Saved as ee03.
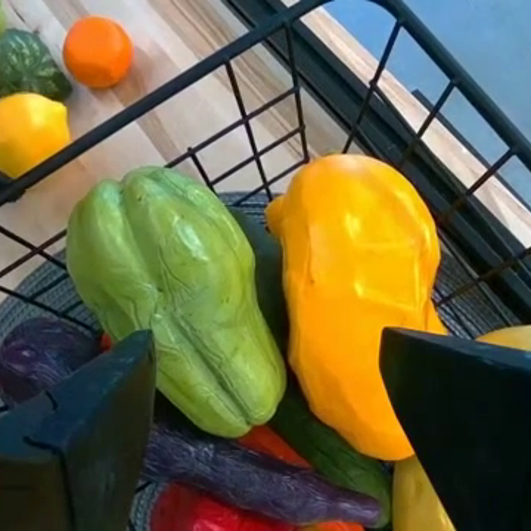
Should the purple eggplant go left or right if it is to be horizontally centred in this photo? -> right
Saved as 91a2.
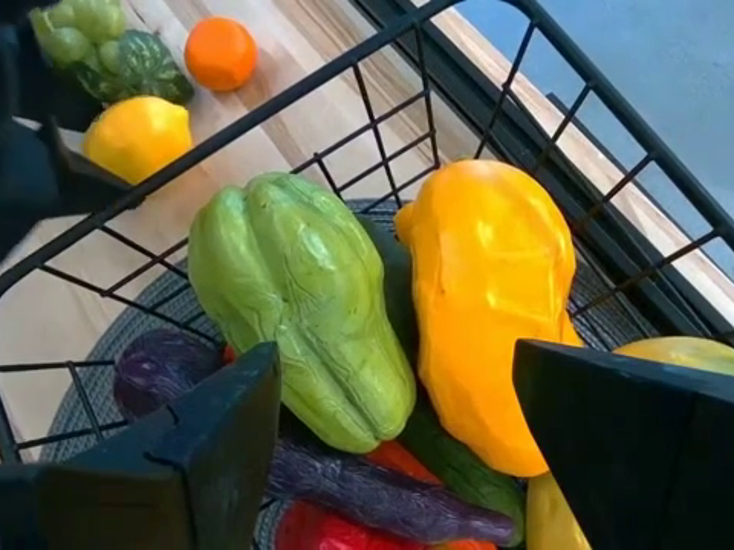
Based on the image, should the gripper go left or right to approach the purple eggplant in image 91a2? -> left
